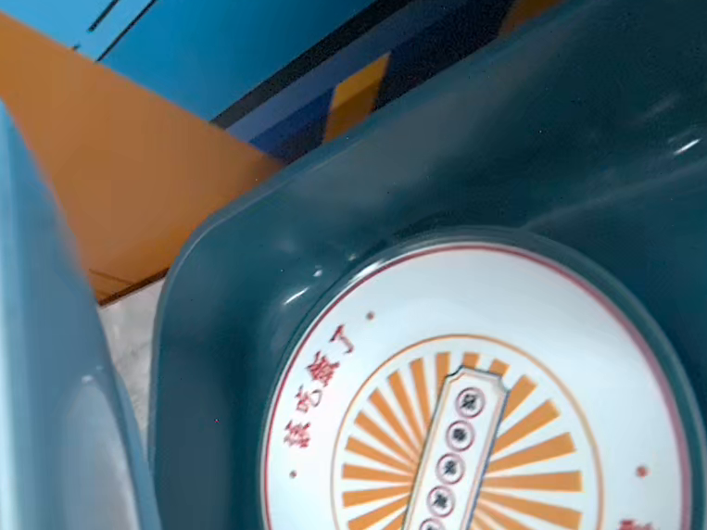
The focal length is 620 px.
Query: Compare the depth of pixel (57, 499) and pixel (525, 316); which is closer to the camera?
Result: Pixel (57, 499)
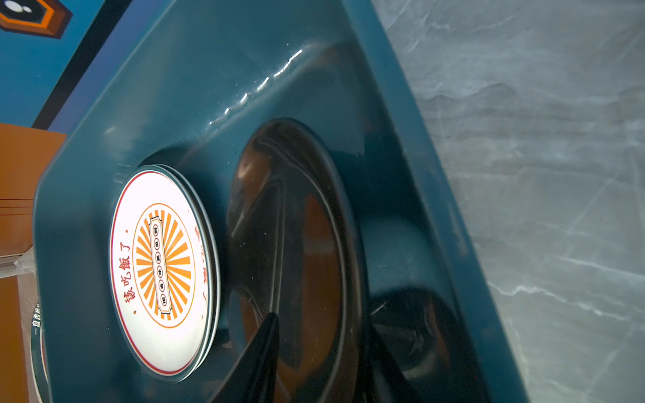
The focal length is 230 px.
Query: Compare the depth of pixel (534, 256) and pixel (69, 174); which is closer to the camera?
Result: Pixel (534, 256)
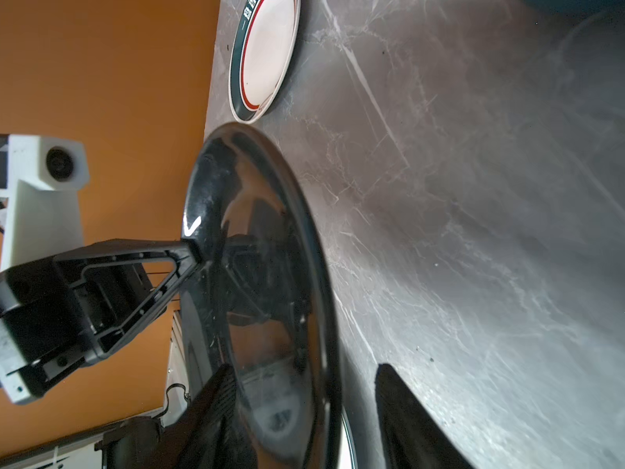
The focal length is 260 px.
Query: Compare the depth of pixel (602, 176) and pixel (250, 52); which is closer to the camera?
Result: Pixel (602, 176)
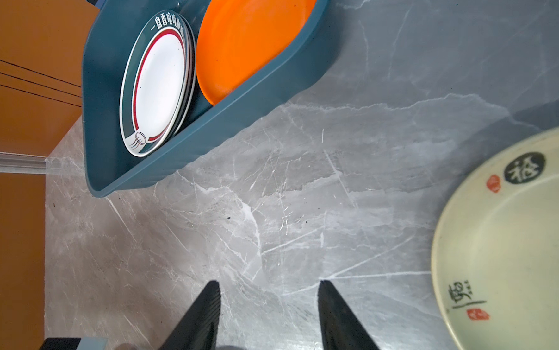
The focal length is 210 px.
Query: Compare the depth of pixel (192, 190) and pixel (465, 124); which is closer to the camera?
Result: Pixel (465, 124)
